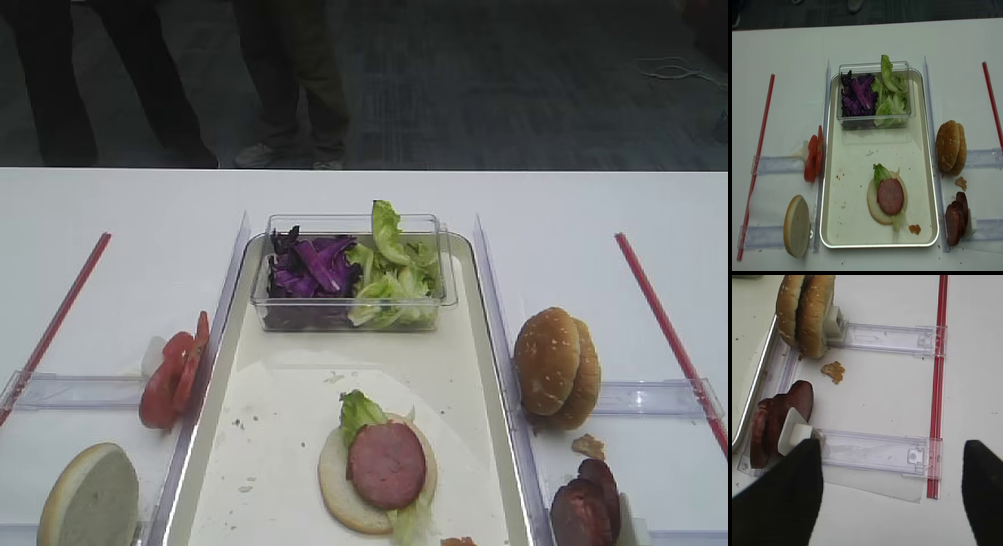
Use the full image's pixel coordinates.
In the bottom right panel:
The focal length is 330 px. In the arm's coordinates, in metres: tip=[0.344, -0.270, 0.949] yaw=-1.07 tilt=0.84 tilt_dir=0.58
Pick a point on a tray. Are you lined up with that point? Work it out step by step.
Tray: at (739, 356)
Where the gripper would land, going straight down: (908, 509)
Error right in the picture ≈ -0.186 m
Error up in the picture ≈ 0.156 m
Picture right, in the arm's axes = (cos(yaw), sin(yaw)) = (cos(-1.07), sin(-1.07)) = (0.480, -0.877)
Picture up, in the arm's axes = (-sin(yaw), cos(yaw)) = (0.877, 0.480)
Move = error right × picture right + error up × picture up = -0.186 × (0.480, -0.877) + 0.156 × (0.877, 0.480) = (0.048, 0.238) m
New position = tip + move = (0.344, -0.270) + (0.048, 0.238) = (0.392, -0.032) m
Distance to move = √(0.048² + 0.238²) = 0.243 m
Lined up (within 0.02 m)? 0.243 ≥ 0.02, so no
